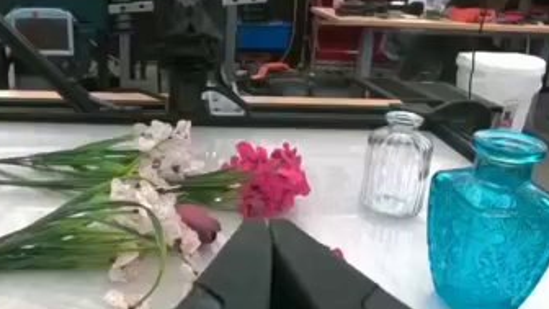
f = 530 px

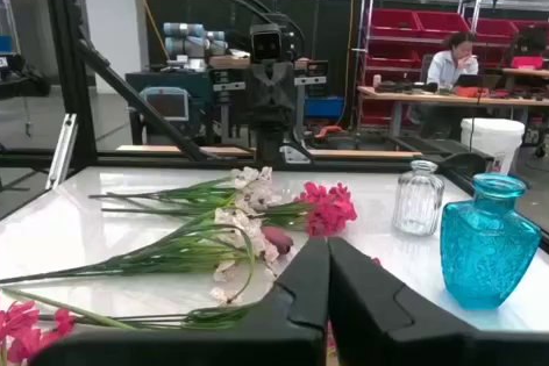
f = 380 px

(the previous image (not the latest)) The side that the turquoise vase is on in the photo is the right.
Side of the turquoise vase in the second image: right.
